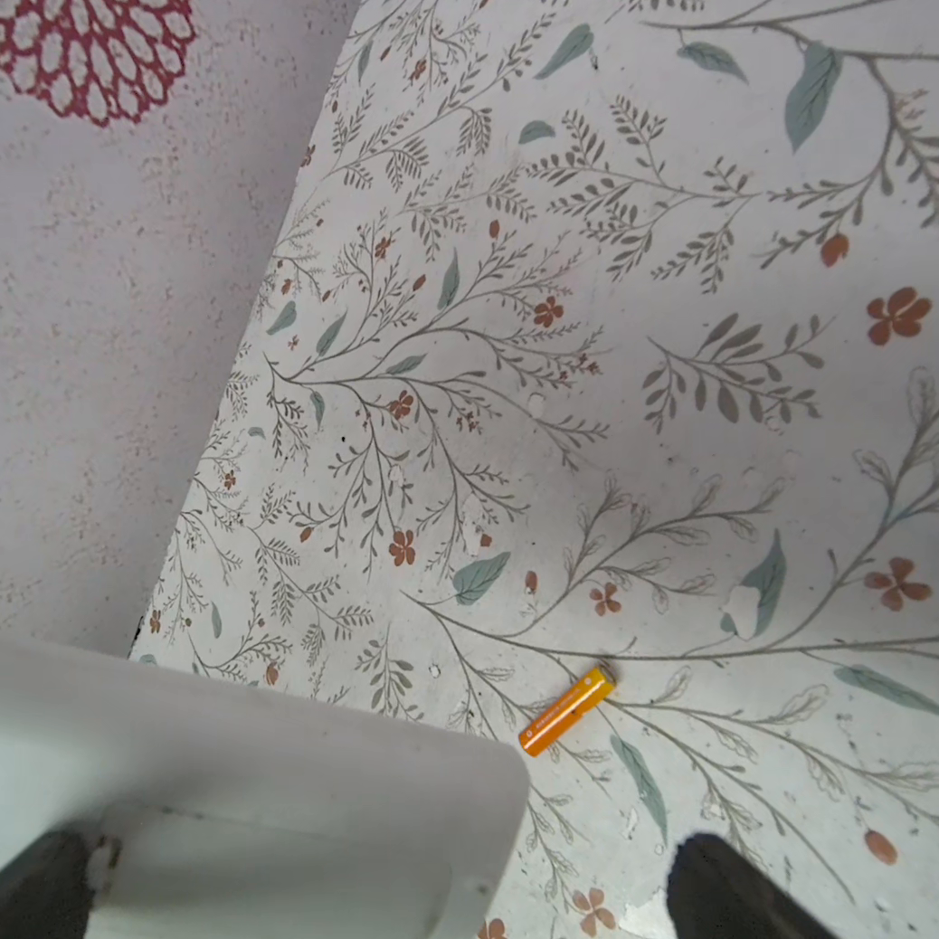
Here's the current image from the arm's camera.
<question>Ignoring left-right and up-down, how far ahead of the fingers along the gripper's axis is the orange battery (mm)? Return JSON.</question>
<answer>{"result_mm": 111}</answer>
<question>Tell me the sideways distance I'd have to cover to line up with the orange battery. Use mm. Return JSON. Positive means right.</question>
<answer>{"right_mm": 77}</answer>
